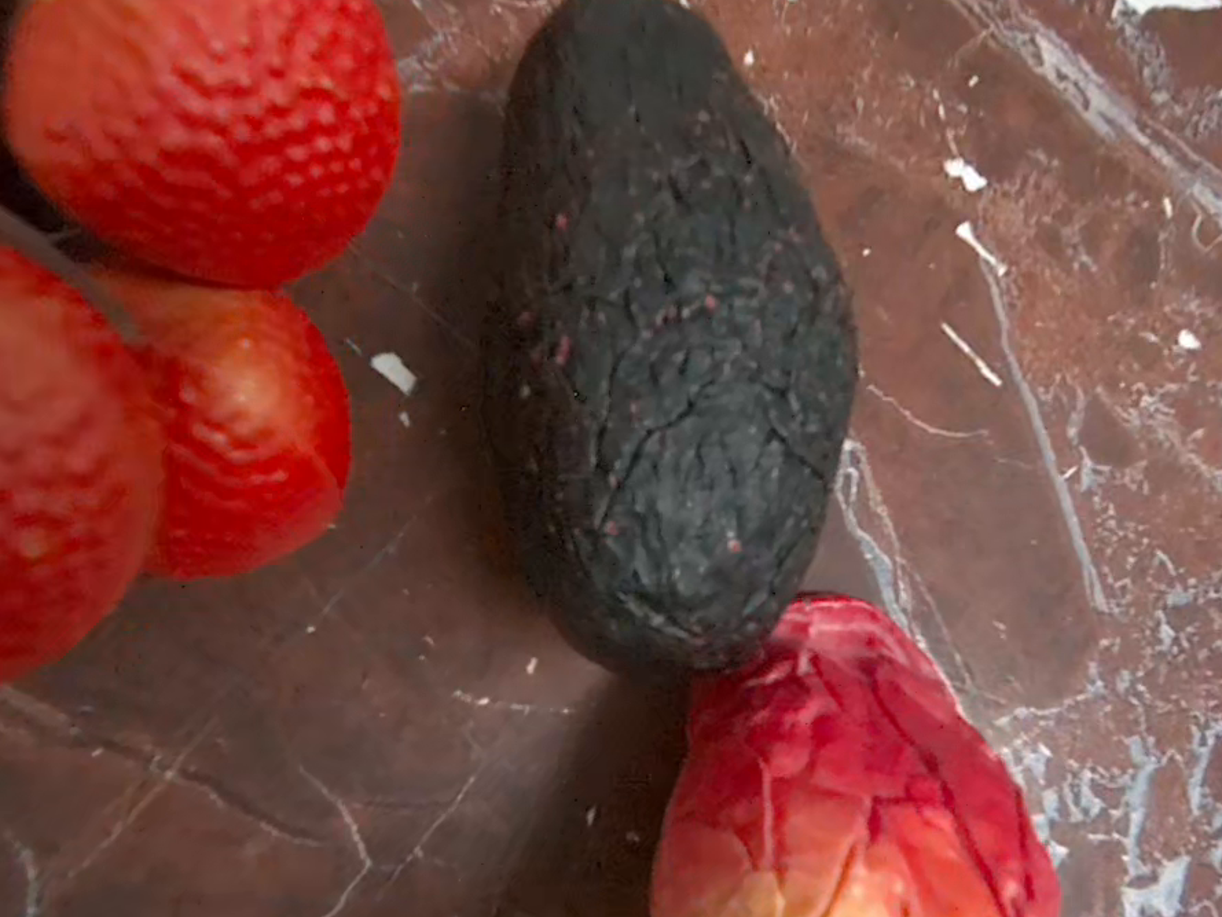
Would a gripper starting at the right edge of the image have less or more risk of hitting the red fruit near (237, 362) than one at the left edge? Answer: less
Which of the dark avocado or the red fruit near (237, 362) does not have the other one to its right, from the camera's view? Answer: the dark avocado
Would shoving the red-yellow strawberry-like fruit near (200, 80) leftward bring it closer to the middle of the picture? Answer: no
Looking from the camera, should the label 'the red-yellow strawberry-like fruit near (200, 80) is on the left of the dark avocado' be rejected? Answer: no
